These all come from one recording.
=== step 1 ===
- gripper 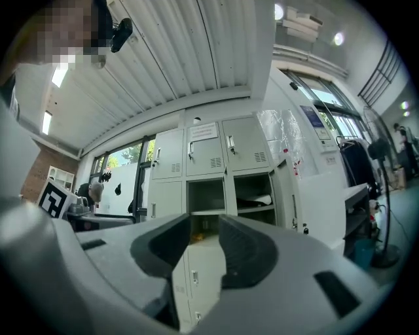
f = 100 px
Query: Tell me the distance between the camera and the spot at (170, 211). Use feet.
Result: 2.0 feet.
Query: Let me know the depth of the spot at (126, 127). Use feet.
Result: 5.4 feet.
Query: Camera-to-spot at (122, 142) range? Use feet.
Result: 6.2 feet.
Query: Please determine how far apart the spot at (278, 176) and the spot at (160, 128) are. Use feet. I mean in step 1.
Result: 6.4 feet.
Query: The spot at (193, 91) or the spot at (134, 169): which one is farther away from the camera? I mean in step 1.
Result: The spot at (134, 169).
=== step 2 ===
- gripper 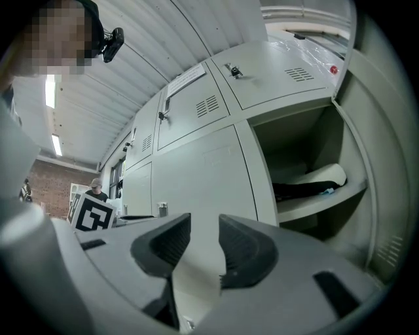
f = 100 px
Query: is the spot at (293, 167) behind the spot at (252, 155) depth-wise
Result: Yes.
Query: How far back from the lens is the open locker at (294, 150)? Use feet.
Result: 1.4 feet.
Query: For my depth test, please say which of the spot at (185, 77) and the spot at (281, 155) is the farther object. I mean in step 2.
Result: The spot at (281, 155).
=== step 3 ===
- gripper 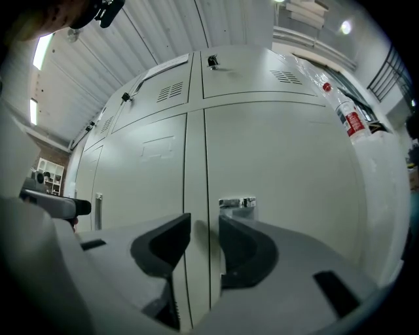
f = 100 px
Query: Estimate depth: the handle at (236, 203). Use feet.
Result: 0.4 feet.
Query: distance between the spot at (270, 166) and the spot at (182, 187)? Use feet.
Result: 0.4 feet.
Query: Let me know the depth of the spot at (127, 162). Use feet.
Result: 0.5 feet.
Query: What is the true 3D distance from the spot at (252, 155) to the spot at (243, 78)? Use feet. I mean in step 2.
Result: 0.8 feet.
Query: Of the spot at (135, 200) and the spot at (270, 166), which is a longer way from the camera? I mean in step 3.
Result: The spot at (135, 200).
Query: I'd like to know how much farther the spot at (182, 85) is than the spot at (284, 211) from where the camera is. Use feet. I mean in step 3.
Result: 0.4 feet.
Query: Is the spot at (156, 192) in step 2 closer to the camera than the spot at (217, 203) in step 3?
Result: No.
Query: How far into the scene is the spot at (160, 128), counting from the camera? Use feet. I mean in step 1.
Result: 5.7 feet.
